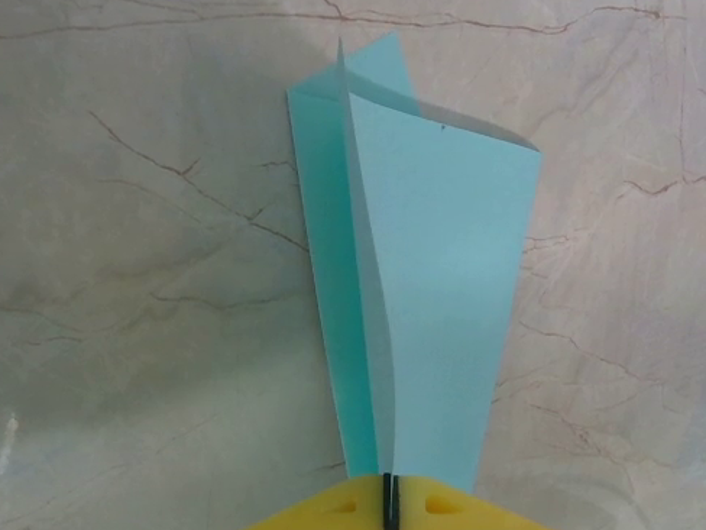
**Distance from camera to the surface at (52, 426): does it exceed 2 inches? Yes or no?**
Yes.

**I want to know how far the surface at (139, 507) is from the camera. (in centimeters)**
11.3 centimeters.

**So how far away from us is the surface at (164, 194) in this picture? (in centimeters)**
I'd say 9.7 centimeters.

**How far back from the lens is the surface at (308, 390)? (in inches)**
About 5.0 inches.

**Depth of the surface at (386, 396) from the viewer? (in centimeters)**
13.8 centimeters, roughly.

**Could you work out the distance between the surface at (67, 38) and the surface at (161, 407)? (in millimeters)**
Around 64 millimeters, point to point.

